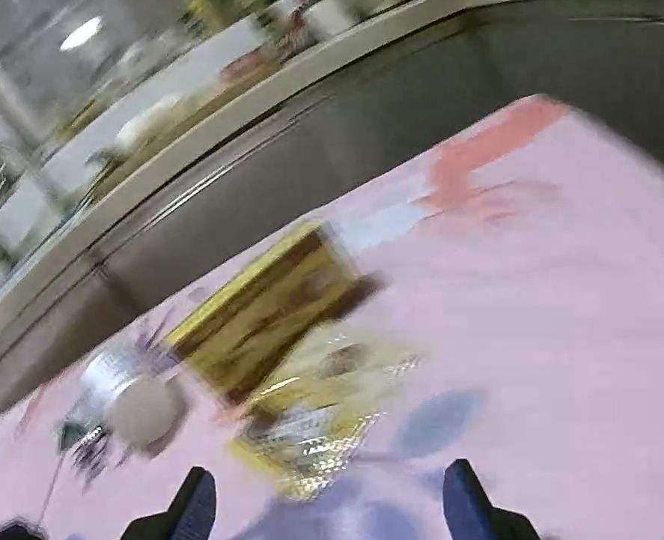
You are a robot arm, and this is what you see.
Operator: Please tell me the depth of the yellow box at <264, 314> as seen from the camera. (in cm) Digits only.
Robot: 28.0
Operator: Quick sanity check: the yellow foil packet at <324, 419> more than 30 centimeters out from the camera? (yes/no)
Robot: No
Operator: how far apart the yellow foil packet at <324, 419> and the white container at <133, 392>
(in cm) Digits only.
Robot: 14.4
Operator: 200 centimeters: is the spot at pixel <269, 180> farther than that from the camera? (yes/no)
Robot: No
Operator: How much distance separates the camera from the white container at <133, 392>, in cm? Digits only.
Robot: 28.6
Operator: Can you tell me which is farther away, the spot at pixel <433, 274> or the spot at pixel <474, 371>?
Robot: spot at pixel <433, 274>
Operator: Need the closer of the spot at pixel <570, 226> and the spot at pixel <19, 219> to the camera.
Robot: spot at pixel <570, 226>
